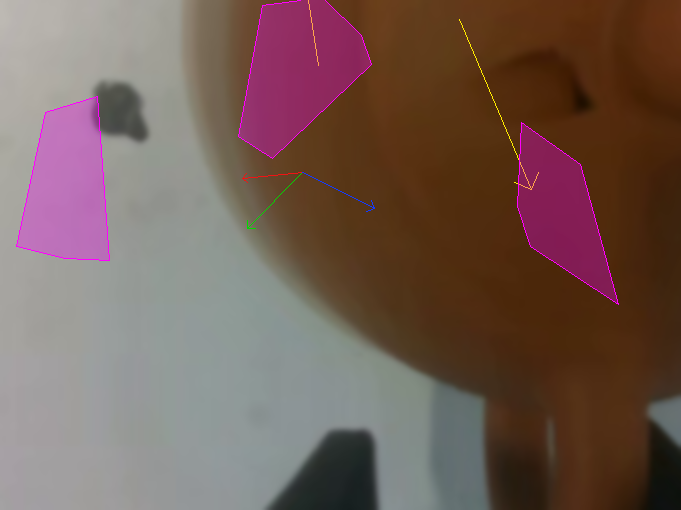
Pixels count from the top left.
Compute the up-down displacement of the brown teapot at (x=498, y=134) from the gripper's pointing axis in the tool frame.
up by 5.1 cm
